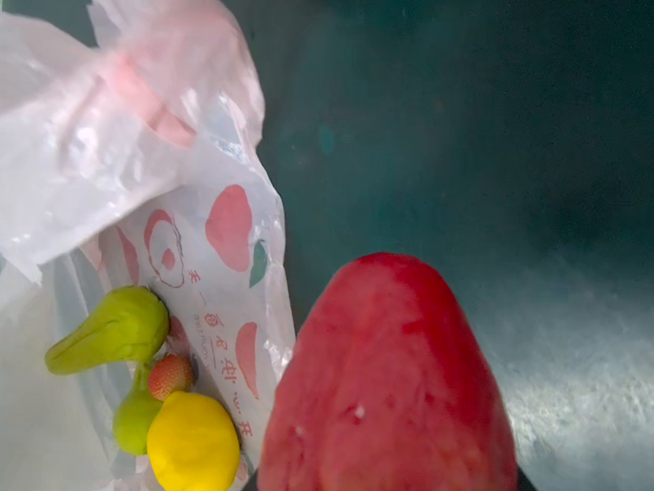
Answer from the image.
Need the closer of the spot at pixel 358,435 and the spot at pixel 566,168 to the camera.
The spot at pixel 358,435.
Need the closer of the spot at pixel 598,133 and the spot at pixel 160,440 to the camera.
The spot at pixel 598,133.
Distance between the spot at pixel 358,435 and the spot at pixel 517,65 please
Around 12.6cm.
I want to know how far the spot at pixel 598,133 is from the spot at pixel 561,483.
Around 13.1cm.
So how far away from us is the spot at pixel 561,483 in this picture?
Around 14.3cm.
For this image, determine the depth of the spot at pixel 517,65.
Around 12.8cm.
For the log: distance between the spot at pixel 566,168 and the spot at pixel 160,440?
Around 34.1cm.
Please tell me the depth of the spot at pixel 604,395 as seen from the camera.
Around 12.5cm.
